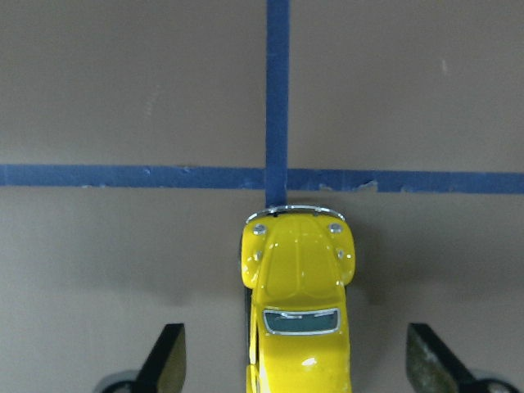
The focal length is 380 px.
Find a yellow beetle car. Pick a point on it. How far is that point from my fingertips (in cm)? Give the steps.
Where the fingertips would meet: pixel (293, 334), depth ≈ 16.0 cm
Yellow beetle car: pixel (297, 249), depth ≈ 15.1 cm
Ahead = object depth − fingertip depth = 15.1 − 16.0 = -0.9 cm
Right of the fingertips ≈ 0.1 cm
Down from the fingertips ≈ -3.7 cm
Total distance = √(ahead² + right² + down²) = √((-0.9)² + 0.1² + (-3.7)²) = 3.8 cm
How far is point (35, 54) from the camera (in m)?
0.166
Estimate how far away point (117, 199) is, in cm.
17.4
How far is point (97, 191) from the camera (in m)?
0.173
